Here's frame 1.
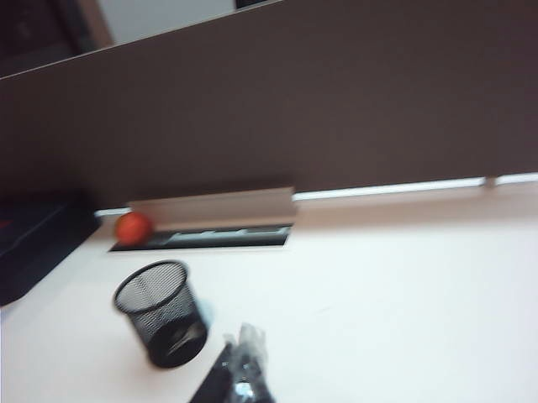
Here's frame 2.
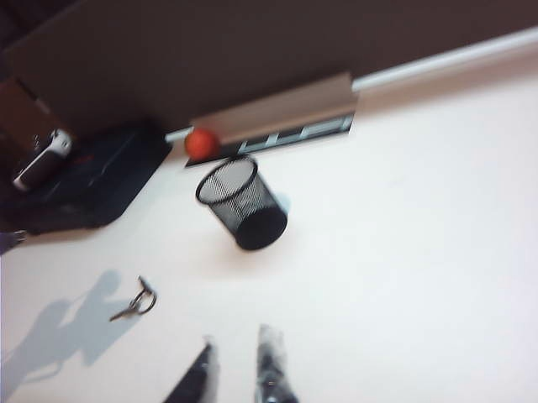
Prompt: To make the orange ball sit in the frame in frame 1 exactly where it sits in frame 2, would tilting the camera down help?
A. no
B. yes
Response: B

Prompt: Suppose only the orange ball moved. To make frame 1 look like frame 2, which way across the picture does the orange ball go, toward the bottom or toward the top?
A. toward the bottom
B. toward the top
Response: B

